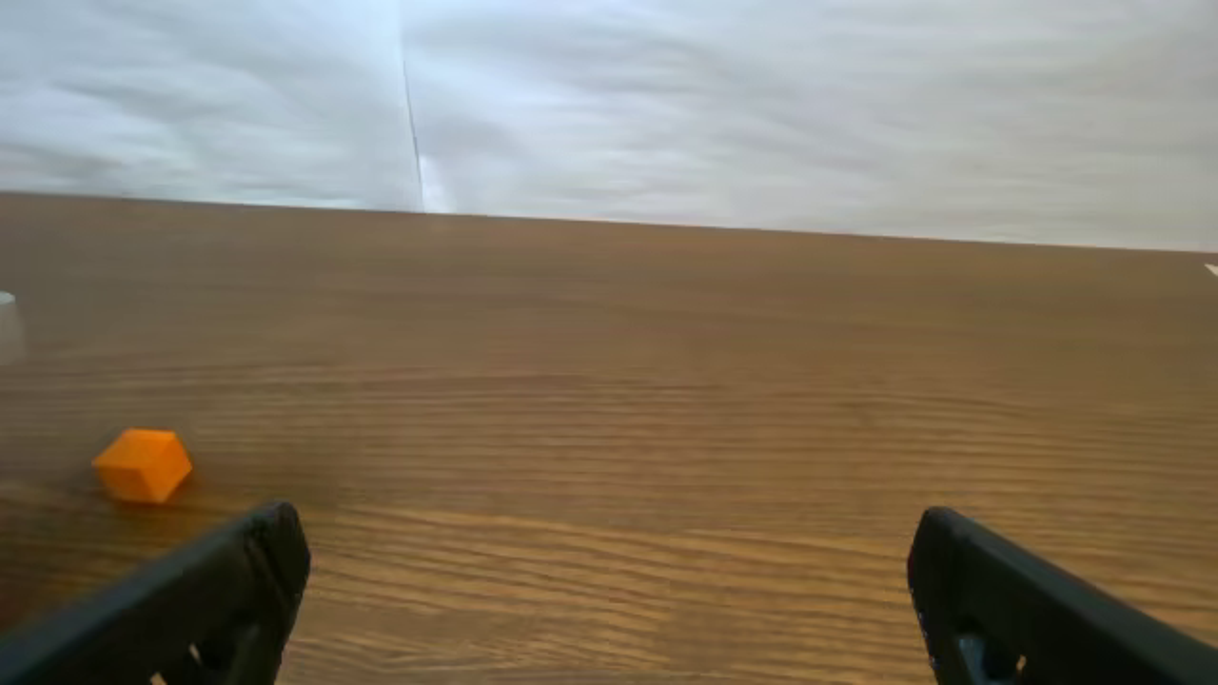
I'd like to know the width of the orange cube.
0.043 m

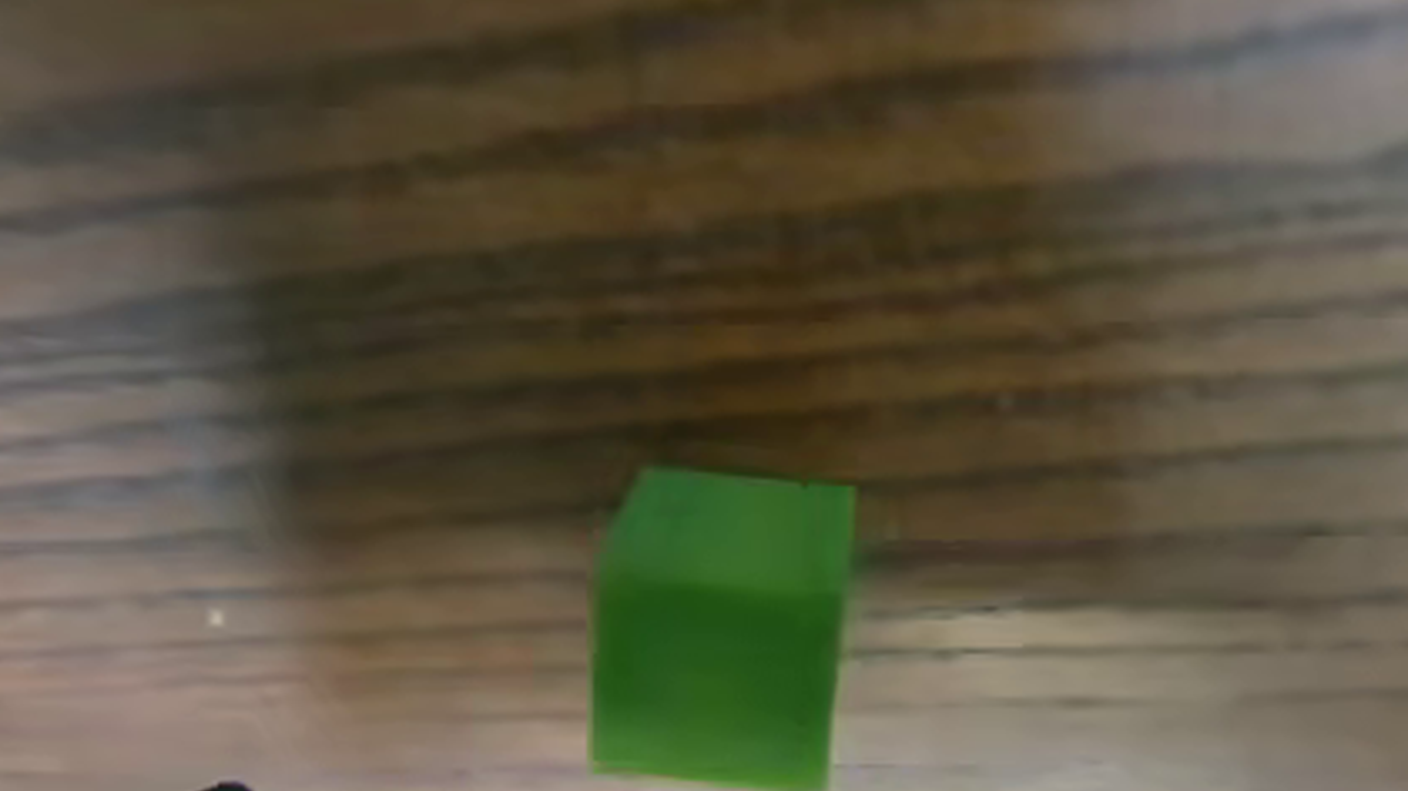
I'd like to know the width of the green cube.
0.025 m

